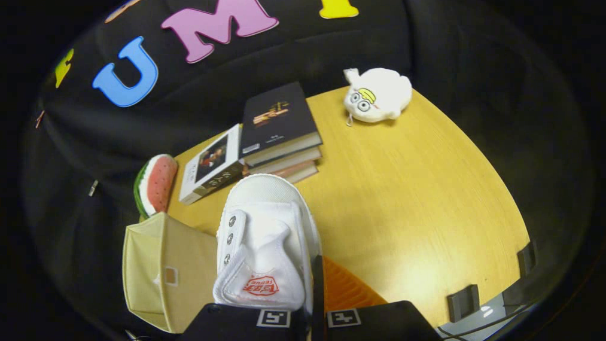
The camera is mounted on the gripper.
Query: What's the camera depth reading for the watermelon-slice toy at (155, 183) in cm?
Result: 53.7 cm.
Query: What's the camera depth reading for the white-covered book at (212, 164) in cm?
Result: 48.9 cm.
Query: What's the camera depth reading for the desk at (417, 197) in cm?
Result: 32.0 cm.
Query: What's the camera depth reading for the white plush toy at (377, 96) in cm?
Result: 41.7 cm.
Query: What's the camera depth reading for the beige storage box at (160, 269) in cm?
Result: 20.8 cm.
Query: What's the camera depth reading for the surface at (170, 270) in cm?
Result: 22.6 cm.
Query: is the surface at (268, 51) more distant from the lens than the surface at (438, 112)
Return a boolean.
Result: True
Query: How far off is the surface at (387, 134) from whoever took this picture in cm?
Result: 43.8 cm.
